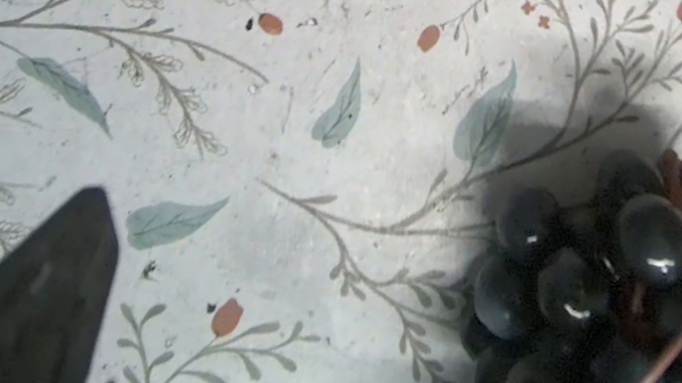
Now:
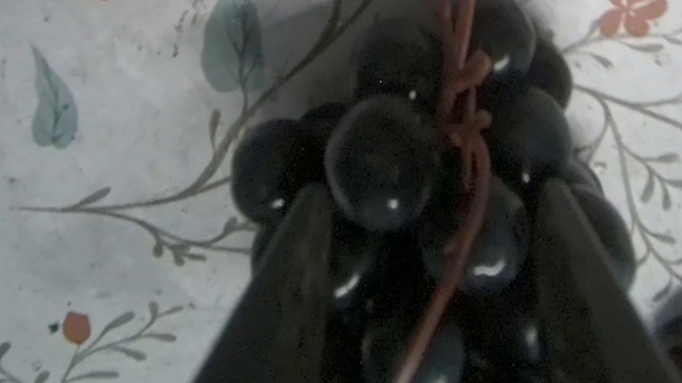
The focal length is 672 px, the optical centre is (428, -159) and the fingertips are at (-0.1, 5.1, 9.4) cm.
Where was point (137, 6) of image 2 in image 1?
[440, 66]
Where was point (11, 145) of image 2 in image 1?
[293, 127]
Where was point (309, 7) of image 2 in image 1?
[544, 122]
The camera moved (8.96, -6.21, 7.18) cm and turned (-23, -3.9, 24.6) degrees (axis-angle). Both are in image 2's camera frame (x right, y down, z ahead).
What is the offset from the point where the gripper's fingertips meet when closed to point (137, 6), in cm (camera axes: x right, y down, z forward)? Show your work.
In image 1: (440, 66)
Lens distortion: small
Corrected for the turn = (440, 66) rotated by (23, 3.9, -24.6) degrees = (516, -237)
Disparity in x = 516 - 137 = 379 px
Pixels from centre = 516 - 428 = 88 px
Depth = (focal length · move right - pixels from centre · move ahead) / disparity = (672 · 8.96 - 88 · 7.18) / 379 = (6021.12 - 631.84) / 379 = 5389.28 / 379 = 14.2 cm
Right of the camera ≈ -6.2 cm
Down from the camera ≈ 3.3 cm
From the fingertips = (right, down, depth) - fingertips = (-6.2, 3.3, 14.2) - (-0.1, 5.1, 9.4) = (-6.1, -1.8, 4.8) cm
Between the fingers? no
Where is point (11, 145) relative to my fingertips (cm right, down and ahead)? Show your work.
In image 1: (293, 127)
Lens distortion: small
Corrected for the turn = (293, 127) rotated by (23, 3.9, -24.6) degrees = (413, -135)
Disparity in x = 413 - 11 = 402 px
Pixels from centre = 413 - 428 = -15 px
Depth = (focal length · move right - pixels from centre · move ahead) / disparity = (672 · 8.96 - (-15) · 7.18) / 402 = (6021.12 - (-107.7)) / 402 = 6128.82 / 402 = 15.2 cm
Right of the camera ≈ -9.5 cm
Down from the camera ≈ 6.4 cm
From the fingertips = (right, down, depth) - fingertips = (-9.5, 6.4, 15.2) - (-0.1, 5.1, 9.4) = (-9.4, 1.3, 5.8) cm
Between the fingers? no
